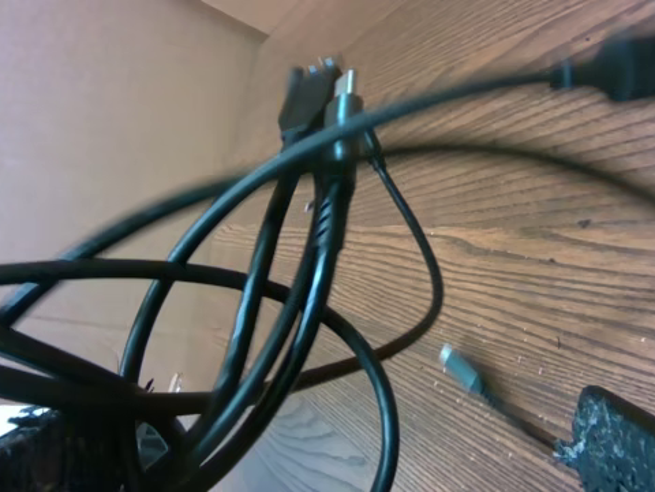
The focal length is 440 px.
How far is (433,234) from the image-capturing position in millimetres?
289

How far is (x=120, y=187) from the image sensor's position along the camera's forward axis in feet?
2.77

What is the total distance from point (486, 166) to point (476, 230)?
0.129 ft

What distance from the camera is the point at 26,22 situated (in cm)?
77.8

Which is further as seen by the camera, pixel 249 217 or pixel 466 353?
pixel 249 217

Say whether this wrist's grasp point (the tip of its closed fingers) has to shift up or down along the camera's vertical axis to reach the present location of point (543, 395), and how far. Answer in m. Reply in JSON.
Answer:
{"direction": "down", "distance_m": 0.034}

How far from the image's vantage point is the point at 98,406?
8.3 cm

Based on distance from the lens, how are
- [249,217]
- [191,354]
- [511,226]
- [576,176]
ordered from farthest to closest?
[191,354] → [249,217] → [511,226] → [576,176]

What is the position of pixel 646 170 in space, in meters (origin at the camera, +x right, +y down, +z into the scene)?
(0.133, -0.032, 0.173)

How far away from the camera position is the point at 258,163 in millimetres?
714

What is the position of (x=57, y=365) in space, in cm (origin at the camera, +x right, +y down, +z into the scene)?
(-5.1, 2.3, 8.8)

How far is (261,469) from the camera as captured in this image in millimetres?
455

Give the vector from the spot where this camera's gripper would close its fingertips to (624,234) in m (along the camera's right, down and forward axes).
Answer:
(0.118, -0.039, 0.081)

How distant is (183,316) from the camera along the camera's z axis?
2.887 ft

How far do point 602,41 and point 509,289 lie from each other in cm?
13.0

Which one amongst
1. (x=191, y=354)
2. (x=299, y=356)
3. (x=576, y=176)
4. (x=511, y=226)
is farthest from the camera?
(x=191, y=354)

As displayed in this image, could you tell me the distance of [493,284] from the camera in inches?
9.22

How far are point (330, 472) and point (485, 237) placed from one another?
0.713 ft

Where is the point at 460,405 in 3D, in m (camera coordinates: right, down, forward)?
(0.073, 0.087, 0.237)

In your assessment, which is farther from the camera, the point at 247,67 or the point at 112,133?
the point at 247,67

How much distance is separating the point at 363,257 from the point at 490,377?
161 millimetres

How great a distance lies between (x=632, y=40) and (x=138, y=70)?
0.85 metres

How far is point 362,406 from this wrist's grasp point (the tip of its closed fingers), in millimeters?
241

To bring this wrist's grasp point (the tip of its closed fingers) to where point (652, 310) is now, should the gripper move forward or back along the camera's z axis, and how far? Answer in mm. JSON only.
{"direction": "forward", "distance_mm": 66}

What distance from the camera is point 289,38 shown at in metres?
0.72

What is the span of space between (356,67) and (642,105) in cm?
32.4

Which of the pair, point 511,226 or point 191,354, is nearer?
point 511,226
